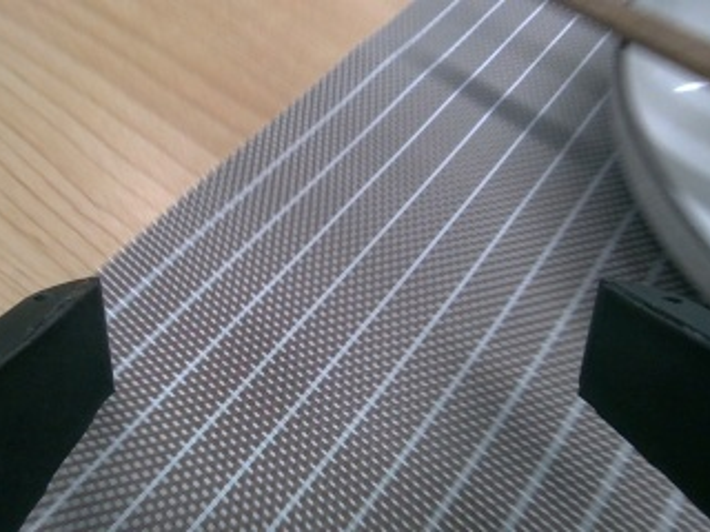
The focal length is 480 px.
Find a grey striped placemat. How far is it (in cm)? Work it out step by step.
Pixel: (364, 333)
Endpoints: (105, 266), (662, 266)
Apparent span = 662 - 105 = 557 px
Physical span ~ 15.2 cm
Depth = focal length * physical span / apparent span = 480 * 15.2 / 557 = 13.1 cm
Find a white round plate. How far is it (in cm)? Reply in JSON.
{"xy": [708, 189], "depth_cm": 13.3}
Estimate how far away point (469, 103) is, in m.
0.16
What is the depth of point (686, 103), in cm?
14.6
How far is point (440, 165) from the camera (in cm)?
14.7
